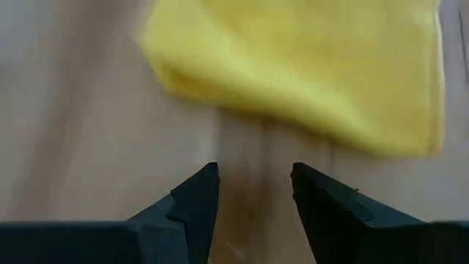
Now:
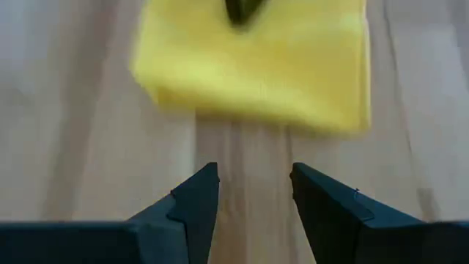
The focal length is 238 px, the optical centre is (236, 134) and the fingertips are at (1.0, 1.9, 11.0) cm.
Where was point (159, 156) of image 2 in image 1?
[167, 153]
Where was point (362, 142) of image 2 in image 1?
[428, 166]
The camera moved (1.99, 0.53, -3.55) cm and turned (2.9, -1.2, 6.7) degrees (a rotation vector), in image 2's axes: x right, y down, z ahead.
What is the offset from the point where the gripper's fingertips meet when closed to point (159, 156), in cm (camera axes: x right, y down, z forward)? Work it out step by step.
In image 1: (167, 153)
Lens distortion: small
With the camera's turn undone = (167, 153) rotated by (-2.9, 1.2, -6.7) degrees = (175, 173)
Parallax in y = 173 - 156 = 17 px
Pixels from centre = 173 - 134 = 39 px
Depth = (focal length * move down - pixels from centre * move ahead) / parallax = (238 * 0.53 - 39 * (-3.55)) / 17 = (126.14 - (-138.45)) / 17 = 264.59 / 17 = 15.6 cm
Right of the camera = (x - centre x) * depth / focal length = (159 - 236) * 15.6 / 238 = -5.0 cm
Down from the camera = (y - centre y) * depth / focal length = (156 - 134) * 15.6 / 238 = 1.4 cm
From the fingertips = (right, down, depth) - fingertips = (-5.0, 1.4, 15.6) - (1.0, 1.9, 11.0) = (-6.0, -0.5, 4.6) cm
Between the fingers? no
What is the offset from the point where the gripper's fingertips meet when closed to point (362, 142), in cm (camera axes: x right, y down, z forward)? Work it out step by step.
In image 1: (428, 166)
Lens distortion: small
With the camera's turn undone = (428, 166) rotated by (-2.9, 1.2, -6.7) degrees = (441, 155)
Parallax in x = 441 - 362 = 79 px
Pixels from centre = 441 - 236 = 205 px
Depth = (focal length * move right - pixels from centre * move ahead) / parallax = (238 * 1.99 - 205 * (-3.55)) / 79 = (473.62 - (-727.75)) / 79 = 1201.37 / 79 = 15.2 cm
Right of the camera = (x - centre x) * depth / focal length = (362 - 236) * 15.2 / 238 = 8.0 cm
Down from the camera = (y - centre y) * depth / focal length = (142 - 134) * 15.2 / 238 = 0.5 cm
From the fingertips = (right, down, depth) - fingertips = (8.0, 0.5, 15.2) - (1.0, 1.9, 11.0) = (7.0, -1.4, 4.2) cm
Between the fingers? no
